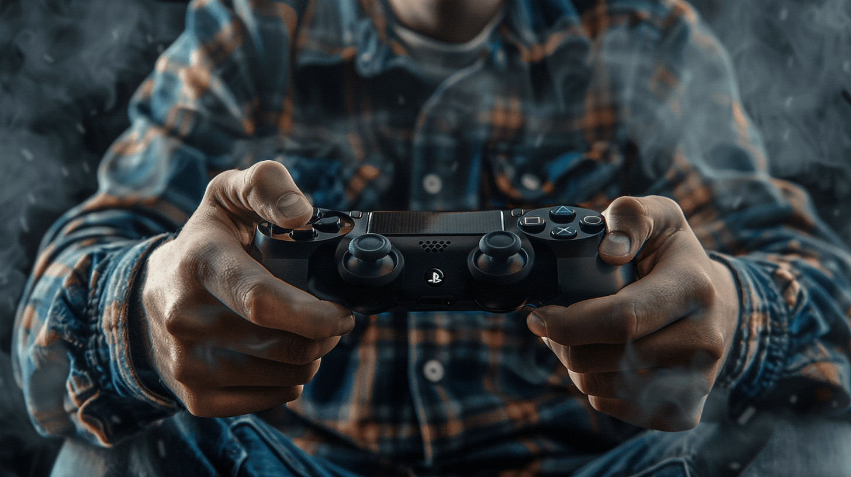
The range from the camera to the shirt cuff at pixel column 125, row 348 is 32 cm.
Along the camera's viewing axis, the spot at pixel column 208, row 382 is 29 cm out.
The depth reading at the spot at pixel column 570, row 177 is 44 cm.
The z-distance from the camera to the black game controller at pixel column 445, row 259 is 27 cm.
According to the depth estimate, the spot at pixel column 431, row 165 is 44 cm from the camera.
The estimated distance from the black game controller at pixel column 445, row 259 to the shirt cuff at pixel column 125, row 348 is 17 cm.
